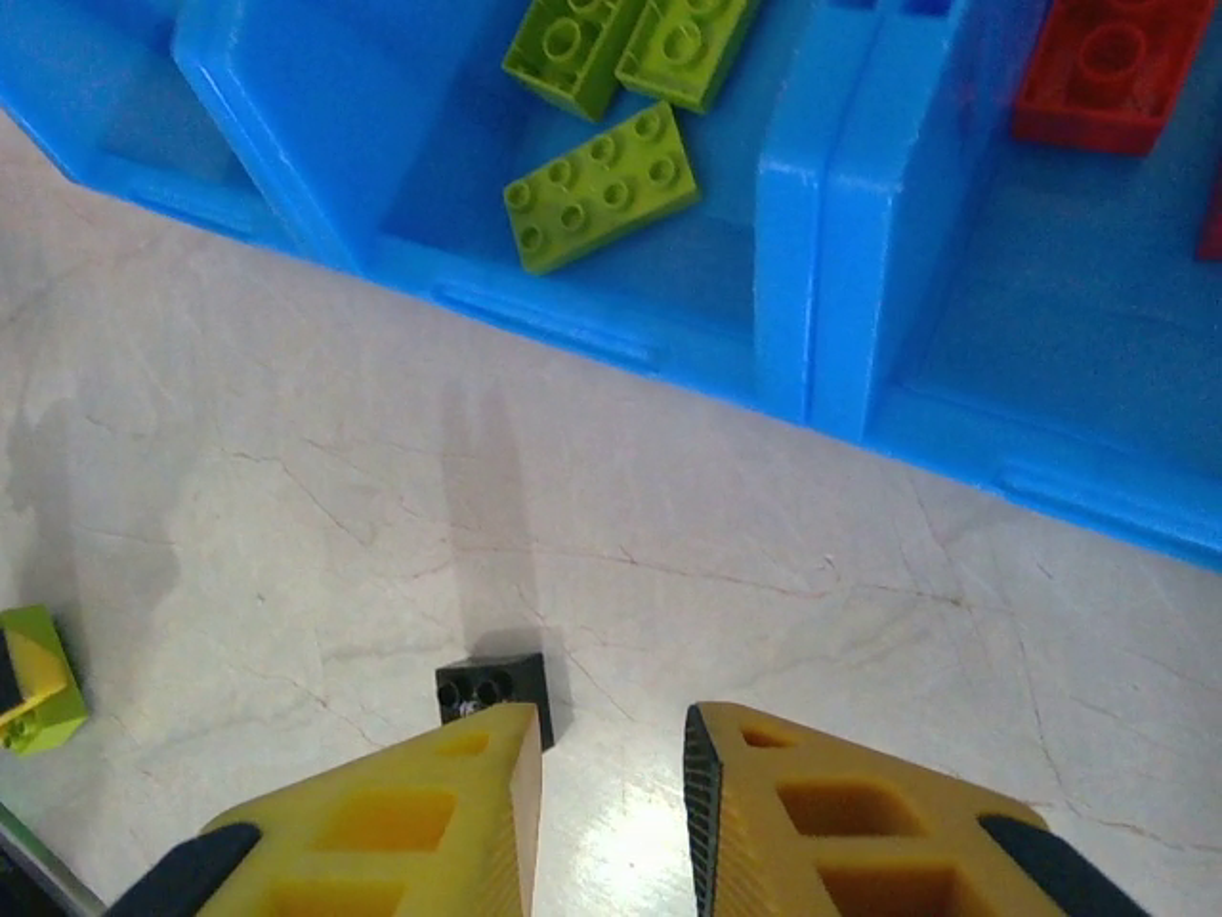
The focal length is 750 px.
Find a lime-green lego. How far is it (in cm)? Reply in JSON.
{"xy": [684, 42], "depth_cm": 23.3}
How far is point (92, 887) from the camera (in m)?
0.362
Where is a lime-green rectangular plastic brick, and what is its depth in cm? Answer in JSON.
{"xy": [631, 176], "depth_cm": 23.6}
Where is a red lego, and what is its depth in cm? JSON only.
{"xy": [1110, 65], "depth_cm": 17.9}
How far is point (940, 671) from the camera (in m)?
0.206
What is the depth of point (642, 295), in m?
0.242
